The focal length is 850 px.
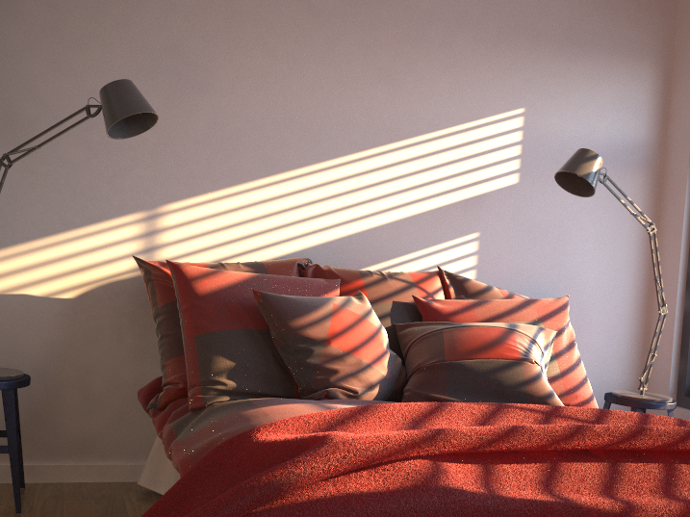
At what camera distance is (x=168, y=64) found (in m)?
3.74

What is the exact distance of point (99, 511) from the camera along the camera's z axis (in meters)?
3.24

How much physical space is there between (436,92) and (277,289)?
1396 millimetres

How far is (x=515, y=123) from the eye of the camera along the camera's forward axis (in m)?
4.27

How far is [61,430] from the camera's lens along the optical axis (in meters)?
3.62

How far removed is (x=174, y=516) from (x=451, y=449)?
0.71 metres

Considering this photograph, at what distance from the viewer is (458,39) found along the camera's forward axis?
4.16 metres

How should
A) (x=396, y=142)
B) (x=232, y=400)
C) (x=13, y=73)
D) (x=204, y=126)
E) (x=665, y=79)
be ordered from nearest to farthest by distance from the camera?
(x=232, y=400), (x=13, y=73), (x=204, y=126), (x=396, y=142), (x=665, y=79)

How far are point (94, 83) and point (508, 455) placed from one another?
2.45m

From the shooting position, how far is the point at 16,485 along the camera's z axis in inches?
124

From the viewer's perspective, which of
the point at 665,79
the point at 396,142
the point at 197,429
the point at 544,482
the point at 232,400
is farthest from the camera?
the point at 665,79

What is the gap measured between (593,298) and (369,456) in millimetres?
2835

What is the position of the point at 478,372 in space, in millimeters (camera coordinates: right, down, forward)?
(485, 411, 3060)

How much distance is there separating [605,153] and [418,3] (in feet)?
4.14

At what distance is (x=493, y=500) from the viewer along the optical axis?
1826 millimetres

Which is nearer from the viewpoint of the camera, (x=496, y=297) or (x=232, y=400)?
(x=232, y=400)

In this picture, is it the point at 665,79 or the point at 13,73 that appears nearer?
the point at 13,73

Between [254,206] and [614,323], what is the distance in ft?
6.63

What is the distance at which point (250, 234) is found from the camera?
3858mm

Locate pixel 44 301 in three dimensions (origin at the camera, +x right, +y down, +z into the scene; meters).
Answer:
(-1.25, 0.18, 3.59)

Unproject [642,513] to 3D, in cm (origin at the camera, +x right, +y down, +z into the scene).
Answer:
(68, 58, 190)

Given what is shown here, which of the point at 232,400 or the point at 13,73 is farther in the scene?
the point at 13,73

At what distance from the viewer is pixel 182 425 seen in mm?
2953
